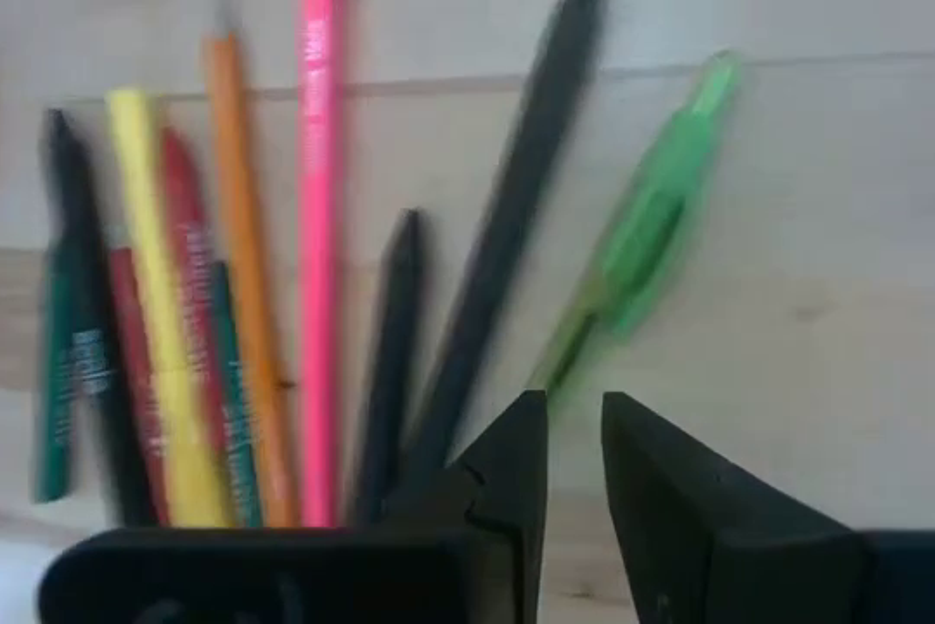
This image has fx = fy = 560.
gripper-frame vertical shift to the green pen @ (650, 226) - 3 centimetres up
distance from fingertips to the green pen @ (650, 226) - 4 centimetres
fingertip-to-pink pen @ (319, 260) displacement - 6 centimetres left, then 2 centimetres up, then 4 centimetres forward
